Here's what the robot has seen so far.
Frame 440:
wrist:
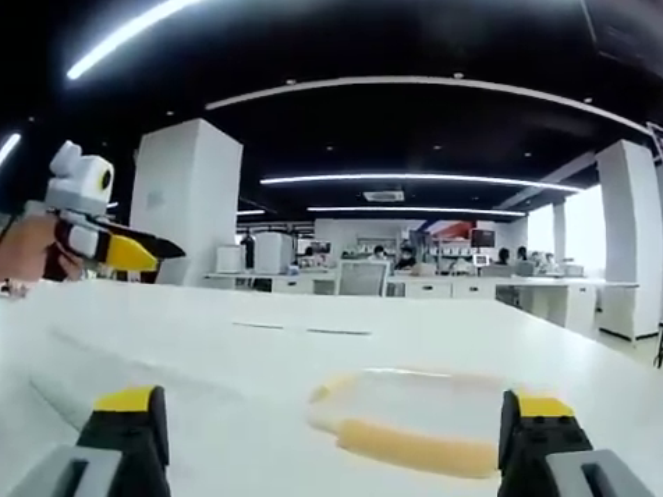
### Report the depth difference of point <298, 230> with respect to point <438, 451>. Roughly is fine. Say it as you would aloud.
five hundred twenty-seven centimetres

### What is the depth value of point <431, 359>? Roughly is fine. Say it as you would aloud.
thirty-seven centimetres

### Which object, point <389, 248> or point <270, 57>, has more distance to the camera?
point <389, 248>

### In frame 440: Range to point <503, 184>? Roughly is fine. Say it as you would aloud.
four hundred seventy-one centimetres

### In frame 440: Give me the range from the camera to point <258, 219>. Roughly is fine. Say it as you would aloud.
five hundred fifty-four centimetres

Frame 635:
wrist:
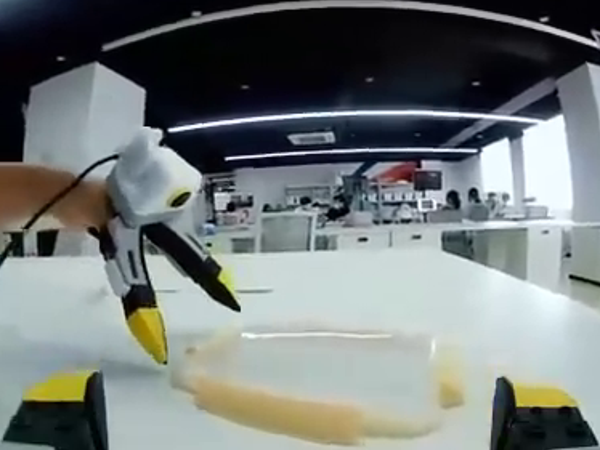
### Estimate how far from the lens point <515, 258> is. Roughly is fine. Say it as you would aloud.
two hundred fifty-one centimetres

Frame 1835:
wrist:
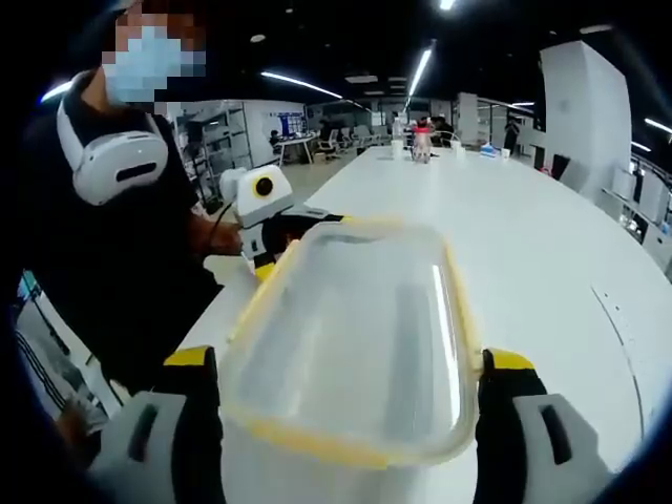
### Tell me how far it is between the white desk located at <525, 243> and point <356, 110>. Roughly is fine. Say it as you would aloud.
six hundred thirty-seven centimetres

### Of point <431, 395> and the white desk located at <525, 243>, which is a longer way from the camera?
the white desk located at <525, 243>

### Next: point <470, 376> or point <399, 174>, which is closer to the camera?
point <470, 376>

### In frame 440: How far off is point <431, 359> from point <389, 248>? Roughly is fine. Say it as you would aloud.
four hundred eighty-seven centimetres

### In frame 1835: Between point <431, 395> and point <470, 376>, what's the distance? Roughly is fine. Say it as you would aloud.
eight centimetres

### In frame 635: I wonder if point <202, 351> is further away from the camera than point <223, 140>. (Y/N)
N

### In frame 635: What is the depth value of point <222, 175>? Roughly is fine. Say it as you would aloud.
five hundred twenty-one centimetres

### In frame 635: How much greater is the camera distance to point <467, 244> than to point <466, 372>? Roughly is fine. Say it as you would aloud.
two hundred eighty-nine centimetres

